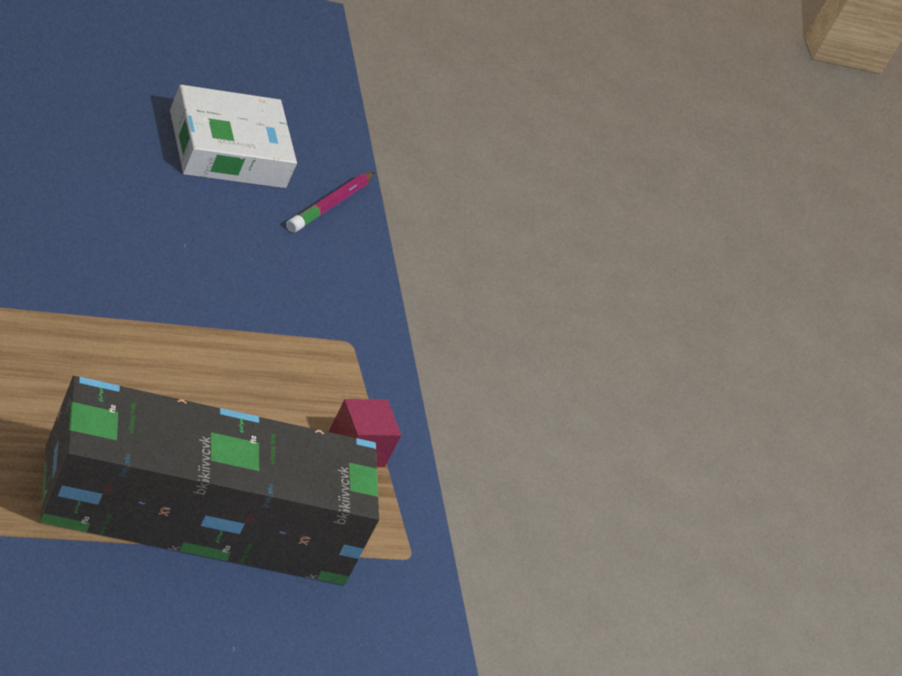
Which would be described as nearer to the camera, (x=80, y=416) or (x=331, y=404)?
(x=80, y=416)

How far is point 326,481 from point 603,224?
5.512 ft

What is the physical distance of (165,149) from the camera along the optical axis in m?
1.968

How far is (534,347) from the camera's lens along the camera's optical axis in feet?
10.153

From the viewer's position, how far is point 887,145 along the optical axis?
12.142 feet

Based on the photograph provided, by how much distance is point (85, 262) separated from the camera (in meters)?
1.846

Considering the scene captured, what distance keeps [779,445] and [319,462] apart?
4.998 ft

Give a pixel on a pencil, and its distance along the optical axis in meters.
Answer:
(328,202), 1.979 meters

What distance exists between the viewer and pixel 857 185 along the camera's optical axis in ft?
11.809

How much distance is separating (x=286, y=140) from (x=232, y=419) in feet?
1.182

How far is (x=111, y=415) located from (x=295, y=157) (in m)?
0.386

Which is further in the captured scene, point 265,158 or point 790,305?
point 790,305

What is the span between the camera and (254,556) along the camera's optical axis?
1.691 m

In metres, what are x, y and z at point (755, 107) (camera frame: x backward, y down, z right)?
(-3.644, -0.323, 0.428)

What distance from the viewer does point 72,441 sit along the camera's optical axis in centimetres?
162.2

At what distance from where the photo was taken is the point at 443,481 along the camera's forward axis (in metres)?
2.873

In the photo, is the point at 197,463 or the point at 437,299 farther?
the point at 437,299

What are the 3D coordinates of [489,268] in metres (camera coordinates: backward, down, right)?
(-3.170, -0.085, 0.047)
